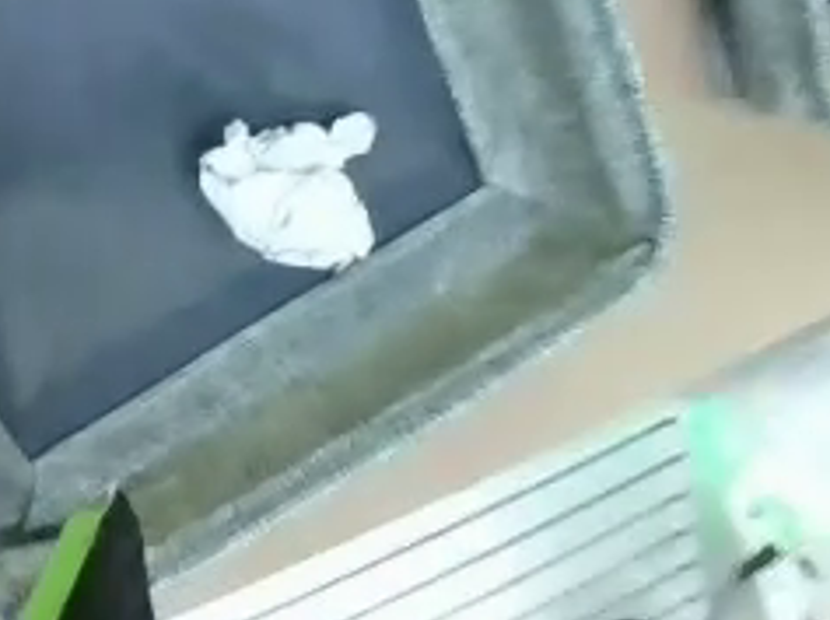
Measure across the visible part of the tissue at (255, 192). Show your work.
Physical size ≈ 5.6 cm
Edge pixels: (201, 192), (355, 192)
Apparent size = 355 - 201 = 154 px
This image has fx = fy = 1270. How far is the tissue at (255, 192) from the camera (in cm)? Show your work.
Distance = focal length × physical size / apparent size = 1270 × 5.6 / 154 = 46.2 cm
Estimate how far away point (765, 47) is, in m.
0.493
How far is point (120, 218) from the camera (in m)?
0.451
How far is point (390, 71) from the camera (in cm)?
48.5
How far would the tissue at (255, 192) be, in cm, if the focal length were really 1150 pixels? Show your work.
Distance = focal length × physical size / apparent size = 1150 × 5.6 / 154 = 41.8 cm
